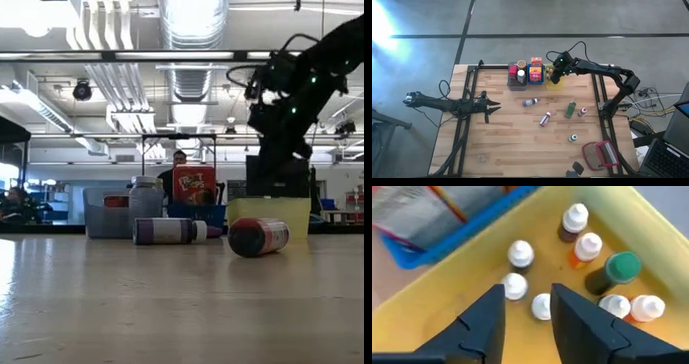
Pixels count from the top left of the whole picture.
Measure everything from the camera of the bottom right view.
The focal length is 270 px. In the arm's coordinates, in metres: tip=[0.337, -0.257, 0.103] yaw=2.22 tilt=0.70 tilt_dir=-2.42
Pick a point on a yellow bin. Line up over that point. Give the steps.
Yellow bin: pixel (676, 262)
Going straight down, the gripper lands at: (528, 323)
Offset right in the picture ≈ 0.093 m
Offset up in the picture ≈ 0.031 m
Picture right, in the arm's axes = (cos(yaw), sin(yaw)) = (cos(2.22), sin(2.22)) = (-0.605, 0.797)
Picture up, in the arm's axes = (-sin(yaw), cos(yaw)) = (-0.797, -0.605)
Move = offset right × picture right + offset up × picture up = 0.093 × (-0.605, 0.797) + 0.031 × (-0.797, -0.605) = (-0.081, 0.055) m
Target = tip + move = (0.337, -0.257) + (-0.081, 0.055) = (0.256, -0.202) m
Length of the move = √((-0.081)² + 0.055²) = 0.098 m
Already lined up (within 0.02 m)? 0.098 ≥ 0.02, so no
